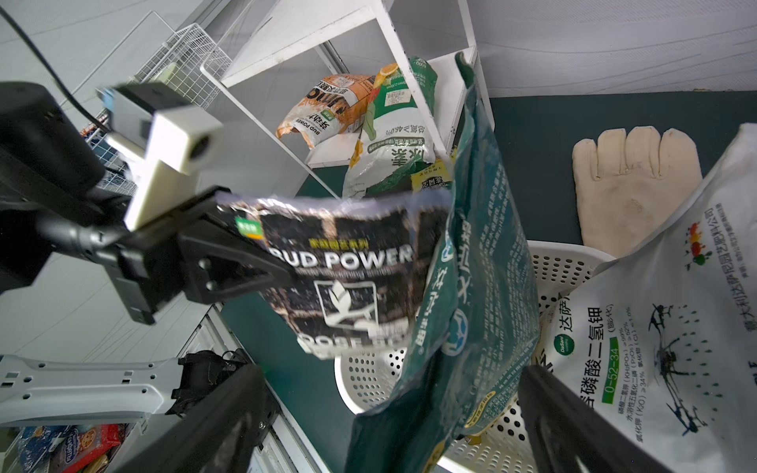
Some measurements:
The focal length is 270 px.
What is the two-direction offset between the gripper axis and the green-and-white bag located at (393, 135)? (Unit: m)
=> right 0.008 / up 0.036
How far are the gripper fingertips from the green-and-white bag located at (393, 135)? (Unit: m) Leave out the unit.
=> 0.311
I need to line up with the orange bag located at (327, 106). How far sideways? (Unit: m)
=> left 0.093
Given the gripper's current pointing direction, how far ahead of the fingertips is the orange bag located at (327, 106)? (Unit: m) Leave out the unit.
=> 0.379
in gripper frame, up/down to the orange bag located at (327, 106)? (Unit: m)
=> up 0.066
